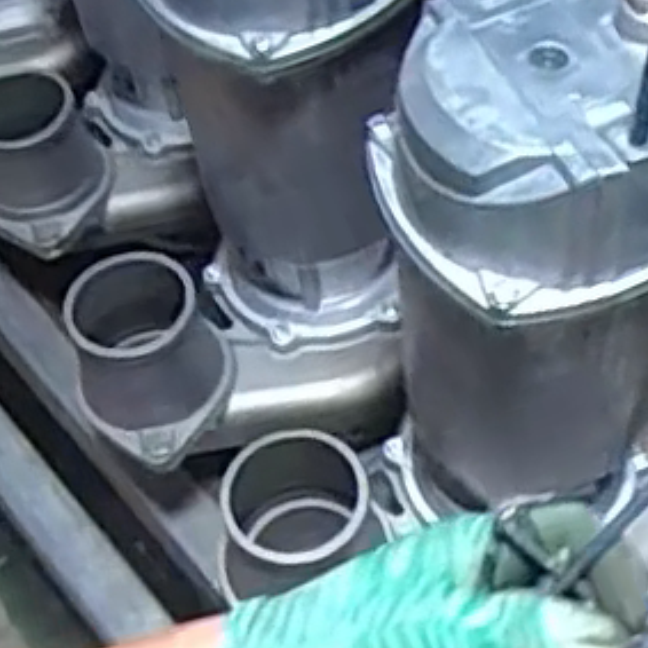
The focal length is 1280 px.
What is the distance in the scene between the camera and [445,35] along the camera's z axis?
49.3 cm

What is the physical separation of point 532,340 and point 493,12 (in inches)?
5.22

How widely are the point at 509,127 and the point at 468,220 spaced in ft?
0.127

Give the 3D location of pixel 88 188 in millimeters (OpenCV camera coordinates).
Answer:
(-154, -88, 838)

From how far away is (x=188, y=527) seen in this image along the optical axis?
0.822 metres

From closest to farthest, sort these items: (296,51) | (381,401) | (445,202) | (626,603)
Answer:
(626,603) < (445,202) < (296,51) < (381,401)

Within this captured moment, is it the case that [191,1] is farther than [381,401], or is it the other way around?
[381,401]

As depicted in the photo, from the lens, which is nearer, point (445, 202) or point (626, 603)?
point (626, 603)

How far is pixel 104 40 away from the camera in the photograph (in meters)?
0.901

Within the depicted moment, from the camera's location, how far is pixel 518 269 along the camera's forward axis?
0.479 m

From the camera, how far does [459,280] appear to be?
1.625 ft

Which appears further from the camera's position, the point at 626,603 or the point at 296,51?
the point at 296,51

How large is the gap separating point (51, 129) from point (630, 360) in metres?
0.444

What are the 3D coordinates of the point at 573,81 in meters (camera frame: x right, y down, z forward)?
(0.093, -0.090, 0.471)

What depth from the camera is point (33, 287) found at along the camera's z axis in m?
0.942

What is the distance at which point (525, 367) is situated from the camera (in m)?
0.536

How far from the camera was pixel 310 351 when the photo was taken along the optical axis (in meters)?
0.775

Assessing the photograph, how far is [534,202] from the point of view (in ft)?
1.493

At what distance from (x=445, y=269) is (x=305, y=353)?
0.285 meters

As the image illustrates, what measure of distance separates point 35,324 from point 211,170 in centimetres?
26.6

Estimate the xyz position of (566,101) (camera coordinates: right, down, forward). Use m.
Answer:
(0.088, -0.081, 0.462)

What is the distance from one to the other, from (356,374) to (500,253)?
29.9cm

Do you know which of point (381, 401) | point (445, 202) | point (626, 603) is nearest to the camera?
point (626, 603)
